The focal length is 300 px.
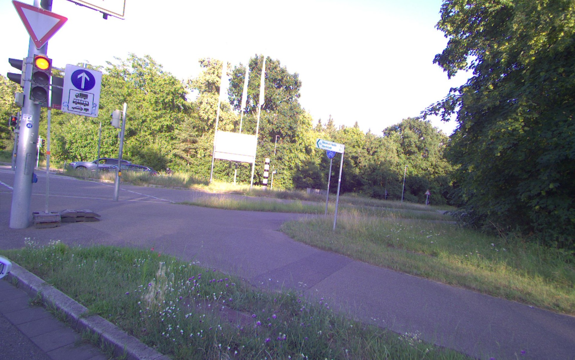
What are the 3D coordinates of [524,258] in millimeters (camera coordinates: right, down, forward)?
(5333, 1534, 6677)

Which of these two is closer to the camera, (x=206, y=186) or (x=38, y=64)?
(x=38, y=64)

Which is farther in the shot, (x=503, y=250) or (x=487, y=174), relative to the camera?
(x=487, y=174)

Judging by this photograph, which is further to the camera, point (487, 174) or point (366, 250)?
point (487, 174)

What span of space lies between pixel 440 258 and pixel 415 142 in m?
71.0

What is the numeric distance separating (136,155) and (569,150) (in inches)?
1691

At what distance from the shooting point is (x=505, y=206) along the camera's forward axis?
948 centimetres

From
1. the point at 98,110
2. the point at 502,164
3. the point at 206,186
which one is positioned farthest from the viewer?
the point at 206,186

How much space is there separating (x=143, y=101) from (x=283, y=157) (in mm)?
26527

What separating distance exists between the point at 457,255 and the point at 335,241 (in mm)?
3048

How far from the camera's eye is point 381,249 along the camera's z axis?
23.2 ft

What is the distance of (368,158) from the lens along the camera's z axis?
2556 inches

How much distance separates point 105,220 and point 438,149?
8600 cm

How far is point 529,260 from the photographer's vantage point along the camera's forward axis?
6.29 metres

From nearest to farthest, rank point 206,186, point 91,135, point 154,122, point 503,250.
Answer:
point 503,250
point 206,186
point 91,135
point 154,122

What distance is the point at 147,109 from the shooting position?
176ft

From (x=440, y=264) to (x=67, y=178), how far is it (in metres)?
20.6

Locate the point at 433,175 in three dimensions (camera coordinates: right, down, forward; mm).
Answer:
(37773, -3312, 77344)

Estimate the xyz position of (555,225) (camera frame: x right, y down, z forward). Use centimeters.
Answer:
(720, 96, 798)

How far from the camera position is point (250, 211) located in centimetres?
1285

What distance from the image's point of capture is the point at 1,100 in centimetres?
4772

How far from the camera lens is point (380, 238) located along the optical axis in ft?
26.9

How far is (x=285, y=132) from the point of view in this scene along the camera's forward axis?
168 ft
